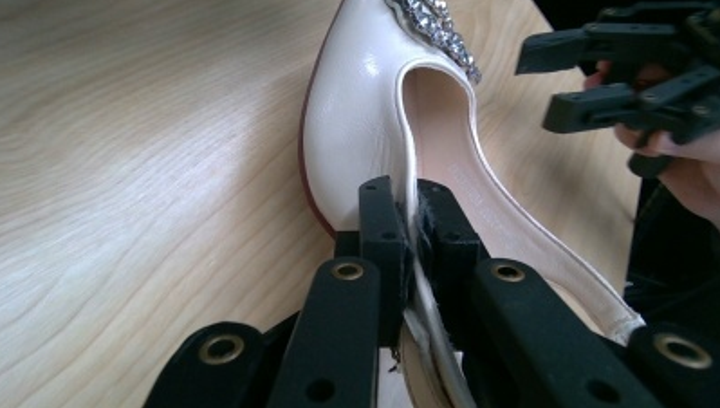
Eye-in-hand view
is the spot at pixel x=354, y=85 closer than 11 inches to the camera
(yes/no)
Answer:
yes
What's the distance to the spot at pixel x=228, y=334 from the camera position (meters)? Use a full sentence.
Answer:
The distance between the lens and the spot at pixel x=228, y=334 is 0.06 meters.
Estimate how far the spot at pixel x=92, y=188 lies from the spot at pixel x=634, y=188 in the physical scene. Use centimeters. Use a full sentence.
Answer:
The vector from the spot at pixel x=634, y=188 to the spot at pixel x=92, y=188 has a length of 47 centimeters.
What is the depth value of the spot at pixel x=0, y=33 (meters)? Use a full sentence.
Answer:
The spot at pixel x=0, y=33 is at a depth of 0.13 meters.
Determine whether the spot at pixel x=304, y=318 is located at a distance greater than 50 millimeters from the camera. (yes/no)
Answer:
yes
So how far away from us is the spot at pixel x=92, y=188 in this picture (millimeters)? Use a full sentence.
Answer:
From the viewpoint of this photo, the spot at pixel x=92, y=188 is 129 millimeters away.
